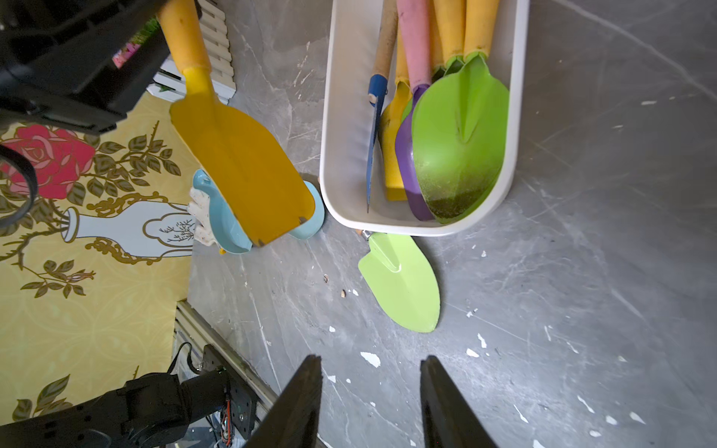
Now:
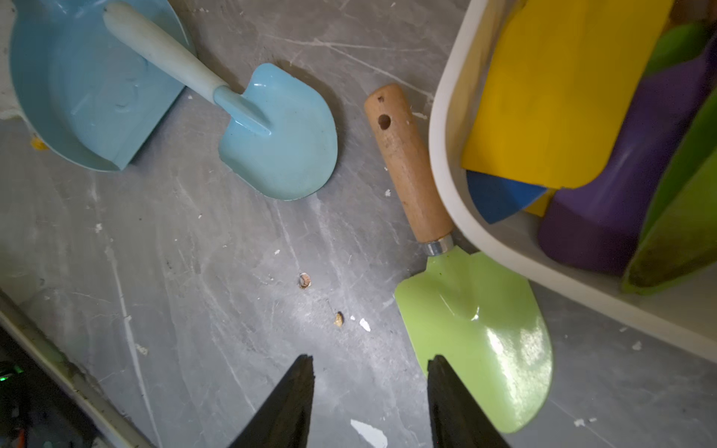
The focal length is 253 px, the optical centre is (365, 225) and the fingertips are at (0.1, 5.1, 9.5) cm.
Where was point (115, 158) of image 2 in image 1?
[247, 246]
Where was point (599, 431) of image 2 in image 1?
[481, 316]
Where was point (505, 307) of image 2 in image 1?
[409, 256]
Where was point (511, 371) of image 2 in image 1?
[421, 293]
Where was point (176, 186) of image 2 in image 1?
[270, 251]
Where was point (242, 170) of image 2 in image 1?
[291, 232]
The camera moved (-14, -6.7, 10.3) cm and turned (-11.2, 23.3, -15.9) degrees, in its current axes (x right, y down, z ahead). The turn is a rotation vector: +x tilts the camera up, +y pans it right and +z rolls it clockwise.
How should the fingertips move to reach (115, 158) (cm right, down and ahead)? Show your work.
Same point in image 1: (247, 246)
Lens distortion: small
Corrected for the turn = (247, 246) rotated by (11.2, -23.3, 15.9) degrees = (84, 130)
Parallax in x = 84 - 115 = -31 px
Pixels from centre = 84 - 365 = -281 px
Depth = (focal length * move right - pixels from centre * move ahead) / parallax = (253 * (-14) - (-281) * 10.3) / (-31) = (-3542 - (-2894.3)) / (-31) = -647.7 / (-31) = 20.9 cm
Right of the camera: about -20.7 cm
Down from the camera: about -5.2 cm
From the fingertips = (right, down, depth) - fingertips = (-20.7, -5.2, 20.9) - (0.1, 5.1, 9.5) = (-20.8, -10.3, 11.4) cm
Between the fingers? no
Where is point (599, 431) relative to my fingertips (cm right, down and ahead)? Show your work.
Same point in image 1: (481, 316)
Lens distortion: small
Corrected for the turn = (481, 316) rotated by (11.2, -23.3, 15.9) degrees = (350, 270)
Parallax in x = 350 - 599 = -249 px
Pixels from centre = 350 - 365 = -15 px
Depth = (focal length * move right - pixels from centre * move ahead) / parallax = (253 * (-14) - (-15) * 10.3) / (-249) = (-3542 - (-154.5)) / (-249) = -3387.5 / (-249) = 13.6 cm
Right of the camera: about 12.6 cm
Down from the camera: about 10.4 cm
From the fingertips = (right, down, depth) - fingertips = (12.6, 10.4, 13.6) - (0.1, 5.1, 9.5) = (12.5, 5.3, 4.1) cm
Between the fingers? no
